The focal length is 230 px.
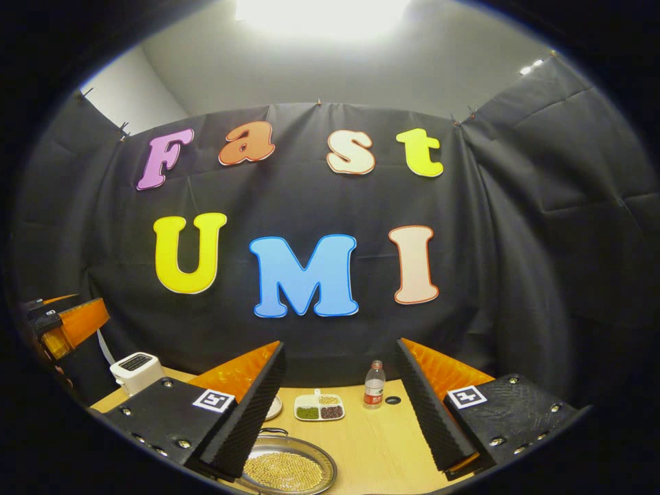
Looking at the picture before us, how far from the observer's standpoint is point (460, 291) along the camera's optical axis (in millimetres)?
695

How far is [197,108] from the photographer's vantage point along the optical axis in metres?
1.472

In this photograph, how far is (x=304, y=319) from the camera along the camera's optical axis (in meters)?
0.657

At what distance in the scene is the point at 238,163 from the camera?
2.234 feet

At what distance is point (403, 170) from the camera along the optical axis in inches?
28.77

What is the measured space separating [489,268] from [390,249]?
401 millimetres

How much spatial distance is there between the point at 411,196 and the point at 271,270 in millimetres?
554

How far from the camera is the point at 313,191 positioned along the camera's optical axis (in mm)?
694

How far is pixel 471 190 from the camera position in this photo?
719 mm

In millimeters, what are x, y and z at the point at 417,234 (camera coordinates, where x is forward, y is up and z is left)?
(706, 53, -298)

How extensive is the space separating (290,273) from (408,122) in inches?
33.85

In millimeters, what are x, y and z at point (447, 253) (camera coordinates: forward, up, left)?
(712, -22, -421)

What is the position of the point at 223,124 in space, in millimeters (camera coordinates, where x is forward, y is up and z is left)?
(690, 575, 441)

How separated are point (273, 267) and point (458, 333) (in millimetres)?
726

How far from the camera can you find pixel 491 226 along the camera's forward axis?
66.8 cm

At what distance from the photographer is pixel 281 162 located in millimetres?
695

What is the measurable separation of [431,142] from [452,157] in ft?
0.370

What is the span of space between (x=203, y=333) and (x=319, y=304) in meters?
0.438
